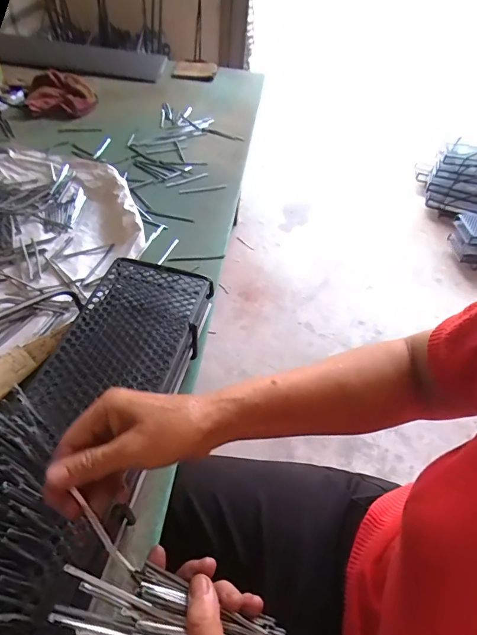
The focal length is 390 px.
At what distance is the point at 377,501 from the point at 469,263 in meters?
1.663

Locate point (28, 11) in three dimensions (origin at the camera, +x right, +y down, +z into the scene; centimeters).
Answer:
(-90.4, -132.0, 166.0)

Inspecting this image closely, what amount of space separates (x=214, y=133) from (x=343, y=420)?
0.895m

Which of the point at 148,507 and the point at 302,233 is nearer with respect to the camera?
the point at 148,507

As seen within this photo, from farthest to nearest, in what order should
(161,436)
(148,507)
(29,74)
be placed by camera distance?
(29,74)
(148,507)
(161,436)

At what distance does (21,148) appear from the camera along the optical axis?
843 millimetres

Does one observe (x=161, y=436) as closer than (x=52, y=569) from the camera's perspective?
Yes

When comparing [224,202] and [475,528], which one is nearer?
[475,528]

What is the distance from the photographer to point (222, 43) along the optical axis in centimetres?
202.0

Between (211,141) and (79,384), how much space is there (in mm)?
779

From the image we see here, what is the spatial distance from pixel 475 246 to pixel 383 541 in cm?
167.6

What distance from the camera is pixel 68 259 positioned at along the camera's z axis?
0.656 metres

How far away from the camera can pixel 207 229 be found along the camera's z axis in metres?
0.758

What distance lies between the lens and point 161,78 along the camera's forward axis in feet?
4.110

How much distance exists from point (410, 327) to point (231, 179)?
0.969m

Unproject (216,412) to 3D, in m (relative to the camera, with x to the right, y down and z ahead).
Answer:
(-0.016, 0.072, 0.289)

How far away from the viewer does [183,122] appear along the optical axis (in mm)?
1046

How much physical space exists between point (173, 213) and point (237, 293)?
752 millimetres

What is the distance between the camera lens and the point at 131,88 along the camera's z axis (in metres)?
1.176

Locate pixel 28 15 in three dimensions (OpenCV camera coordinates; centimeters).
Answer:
(-90.8, -131.0, 166.6)

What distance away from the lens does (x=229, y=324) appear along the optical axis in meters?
1.386

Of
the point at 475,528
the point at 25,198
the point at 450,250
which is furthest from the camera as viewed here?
the point at 450,250

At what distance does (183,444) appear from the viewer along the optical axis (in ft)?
0.912
